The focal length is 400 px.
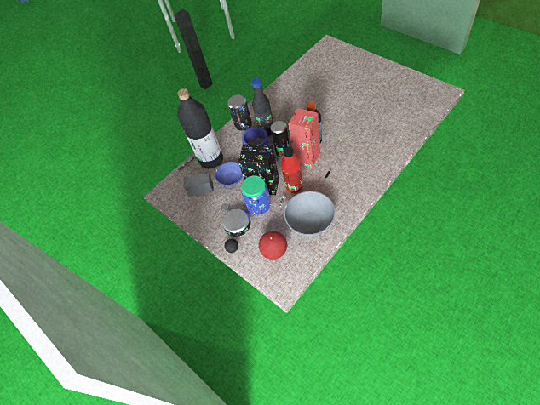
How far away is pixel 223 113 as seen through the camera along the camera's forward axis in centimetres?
241.9

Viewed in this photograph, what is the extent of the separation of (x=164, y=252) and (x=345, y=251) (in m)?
0.86

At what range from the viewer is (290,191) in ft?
4.27

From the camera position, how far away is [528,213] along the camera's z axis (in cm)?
179.3

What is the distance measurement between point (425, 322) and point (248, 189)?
3.172 feet

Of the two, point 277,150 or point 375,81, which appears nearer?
point 277,150

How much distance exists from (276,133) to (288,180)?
16.2 centimetres

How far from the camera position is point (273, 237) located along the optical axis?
114.2 cm

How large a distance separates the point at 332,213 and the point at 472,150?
1.23 metres

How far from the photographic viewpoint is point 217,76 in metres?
2.61

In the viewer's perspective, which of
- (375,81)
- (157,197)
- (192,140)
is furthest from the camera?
(375,81)

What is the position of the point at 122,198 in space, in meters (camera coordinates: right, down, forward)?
(-0.787, -0.021, 2.179)

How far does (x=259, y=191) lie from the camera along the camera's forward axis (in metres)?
1.19

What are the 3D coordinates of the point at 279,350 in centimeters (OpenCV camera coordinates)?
(4.0, 60.5, 163.7)

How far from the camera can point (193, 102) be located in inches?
47.31

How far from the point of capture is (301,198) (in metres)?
1.25

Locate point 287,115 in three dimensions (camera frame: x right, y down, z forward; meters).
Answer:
(0.066, -0.328, 1.497)

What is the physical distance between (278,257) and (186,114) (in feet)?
1.65

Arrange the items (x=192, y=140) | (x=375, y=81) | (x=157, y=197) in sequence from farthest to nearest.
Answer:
(x=375, y=81) → (x=157, y=197) → (x=192, y=140)

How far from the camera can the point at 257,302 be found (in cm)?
176.0

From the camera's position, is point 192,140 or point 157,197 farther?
point 157,197

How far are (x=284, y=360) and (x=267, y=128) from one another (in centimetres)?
92.0

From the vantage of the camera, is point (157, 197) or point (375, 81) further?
point (375, 81)
